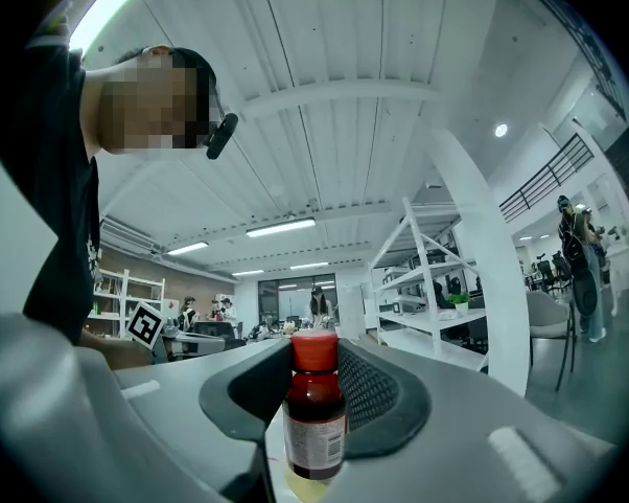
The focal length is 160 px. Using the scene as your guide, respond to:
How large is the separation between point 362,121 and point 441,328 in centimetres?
193.5

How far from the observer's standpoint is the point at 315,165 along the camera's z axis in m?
1.856

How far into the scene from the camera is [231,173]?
5.873 ft

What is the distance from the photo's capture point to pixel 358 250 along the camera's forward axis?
4.394m

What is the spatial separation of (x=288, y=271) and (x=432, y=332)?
4760mm

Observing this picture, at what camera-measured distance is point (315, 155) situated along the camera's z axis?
1712 mm

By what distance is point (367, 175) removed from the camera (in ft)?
6.729

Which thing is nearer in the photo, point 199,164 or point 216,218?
point 199,164

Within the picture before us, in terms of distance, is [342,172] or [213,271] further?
[213,271]

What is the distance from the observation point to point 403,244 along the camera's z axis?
173.2 centimetres

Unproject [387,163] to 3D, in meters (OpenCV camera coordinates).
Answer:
(0.957, -1.176, 1.843)

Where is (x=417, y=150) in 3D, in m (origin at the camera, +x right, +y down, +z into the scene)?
(1.169, -1.177, 1.447)

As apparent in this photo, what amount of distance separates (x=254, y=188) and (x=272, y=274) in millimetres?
3648

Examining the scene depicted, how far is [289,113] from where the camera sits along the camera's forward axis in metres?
1.216

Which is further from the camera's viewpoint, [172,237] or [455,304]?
[172,237]

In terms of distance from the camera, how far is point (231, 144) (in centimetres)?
142.8

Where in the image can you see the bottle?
(315, 425)

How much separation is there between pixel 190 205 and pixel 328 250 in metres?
3.494
